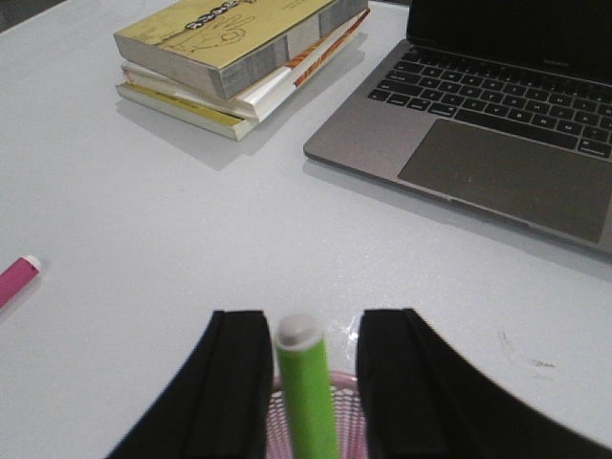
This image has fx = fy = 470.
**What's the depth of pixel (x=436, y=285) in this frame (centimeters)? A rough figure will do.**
Its depth is about 30 cm.

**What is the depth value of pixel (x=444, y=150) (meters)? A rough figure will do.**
Its depth is about 0.38 m.

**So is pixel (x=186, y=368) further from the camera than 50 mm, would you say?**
yes

